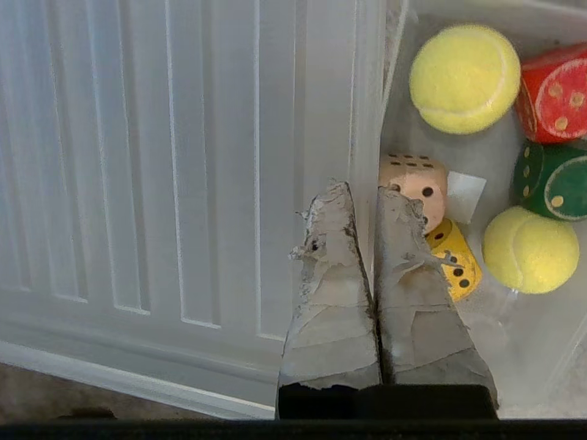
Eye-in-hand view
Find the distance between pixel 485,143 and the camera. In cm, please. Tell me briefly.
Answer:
The camera depth at pixel 485,143 is 29.5 cm.
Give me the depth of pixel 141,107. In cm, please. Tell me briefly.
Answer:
The depth of pixel 141,107 is 21.7 cm.
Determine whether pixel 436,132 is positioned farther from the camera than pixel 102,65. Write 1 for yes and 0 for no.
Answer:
1
